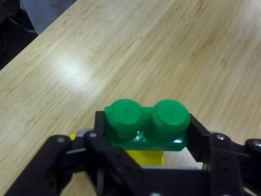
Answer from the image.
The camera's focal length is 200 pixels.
Q1. Before I go further, how long is the green block at (147,128)? Answer in a sentence.
A1. The longest side of the green block at (147,128) is approximately 5.6 cm.

Q2. Compared to 8 cm, is the green block at (147,128) wider? Reply YES or NO.
A2. NO

Q3. Please tell me the depth of the green block at (147,128) as seen from the camera. Answer in a sentence.
A3. In this image, the depth of the green block at (147,128) is roughly 14.6 cm.

